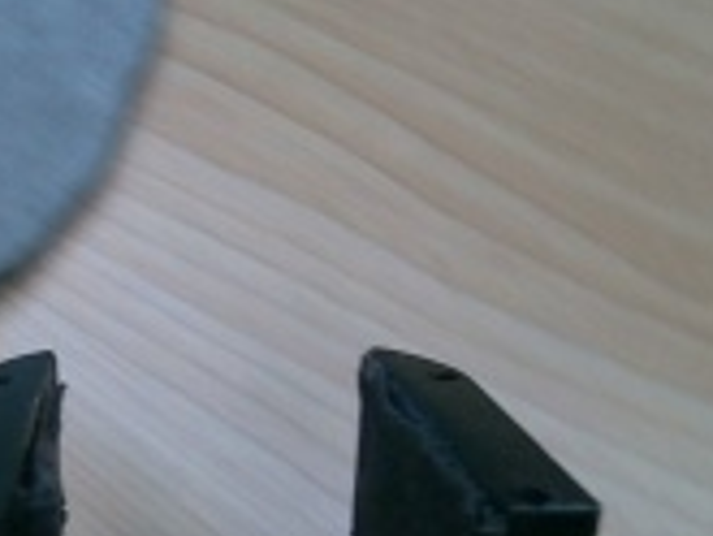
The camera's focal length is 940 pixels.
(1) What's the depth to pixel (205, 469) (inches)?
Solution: roughly 5.5in
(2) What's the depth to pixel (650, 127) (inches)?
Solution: roughly 7.8in
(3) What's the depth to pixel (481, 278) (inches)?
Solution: roughly 6.7in
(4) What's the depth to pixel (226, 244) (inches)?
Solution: roughly 6.5in
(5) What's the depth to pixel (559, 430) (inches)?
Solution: roughly 6.1in
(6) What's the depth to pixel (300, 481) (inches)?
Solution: roughly 5.6in
